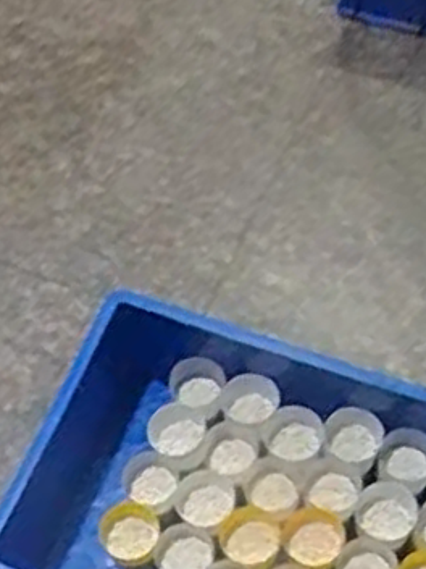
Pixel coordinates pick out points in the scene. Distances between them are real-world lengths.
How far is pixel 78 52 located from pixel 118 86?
0.292 feet

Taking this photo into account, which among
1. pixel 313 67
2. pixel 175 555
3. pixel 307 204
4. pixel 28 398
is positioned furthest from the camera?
pixel 313 67

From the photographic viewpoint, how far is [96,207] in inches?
53.14

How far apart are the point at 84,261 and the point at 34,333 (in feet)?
0.39

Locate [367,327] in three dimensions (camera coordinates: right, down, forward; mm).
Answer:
(193, 54, 1288)

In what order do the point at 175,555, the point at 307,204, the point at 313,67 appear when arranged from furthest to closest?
the point at 313,67 > the point at 307,204 > the point at 175,555

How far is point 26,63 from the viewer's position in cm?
151.0

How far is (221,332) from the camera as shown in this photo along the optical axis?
1104 millimetres

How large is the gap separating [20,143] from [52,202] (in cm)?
11.7

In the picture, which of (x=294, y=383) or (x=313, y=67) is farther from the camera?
(x=313, y=67)

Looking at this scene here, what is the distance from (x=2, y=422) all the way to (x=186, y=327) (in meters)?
0.26

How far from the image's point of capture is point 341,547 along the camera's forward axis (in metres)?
1.03

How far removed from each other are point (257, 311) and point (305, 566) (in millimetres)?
383

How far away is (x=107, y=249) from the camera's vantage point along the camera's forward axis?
132.4 cm

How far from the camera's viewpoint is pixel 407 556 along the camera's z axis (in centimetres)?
100.8

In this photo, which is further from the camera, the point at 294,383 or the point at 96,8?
the point at 96,8

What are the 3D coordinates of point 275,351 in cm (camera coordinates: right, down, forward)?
(6.6, 7.1, 108.3)

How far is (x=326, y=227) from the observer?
1.34 metres

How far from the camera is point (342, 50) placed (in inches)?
60.32

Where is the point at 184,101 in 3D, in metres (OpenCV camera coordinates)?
(-0.040, -0.248, 1.458)

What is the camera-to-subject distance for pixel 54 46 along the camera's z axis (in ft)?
4.99

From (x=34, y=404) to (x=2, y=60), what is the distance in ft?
1.80
